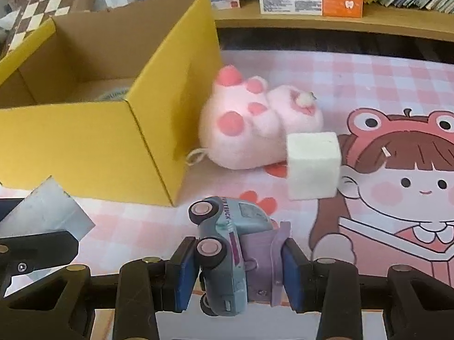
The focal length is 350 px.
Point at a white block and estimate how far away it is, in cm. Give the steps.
Location: (313, 154)
Opposite edges: (287, 166), (339, 165)
Span in pixels = √((339 - 287)² + (166 - 165)²) = 52 px
Real span ≈ 4.1 cm
Distance from the camera = focal length × real span / span in pixels = 350 × 4.1 / 52 = 27.6 cm
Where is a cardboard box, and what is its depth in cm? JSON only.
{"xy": [38, 119], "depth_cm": 24.7}
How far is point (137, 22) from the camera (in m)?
0.396
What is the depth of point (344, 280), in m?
0.085
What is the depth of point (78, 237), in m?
0.174
